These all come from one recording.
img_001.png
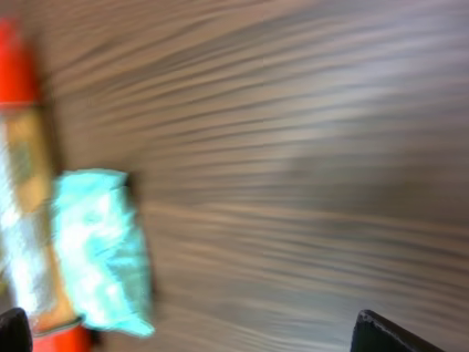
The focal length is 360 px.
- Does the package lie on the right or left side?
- Left
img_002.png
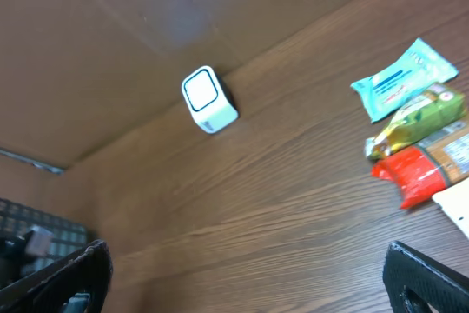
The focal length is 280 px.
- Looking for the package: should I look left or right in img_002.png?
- Right
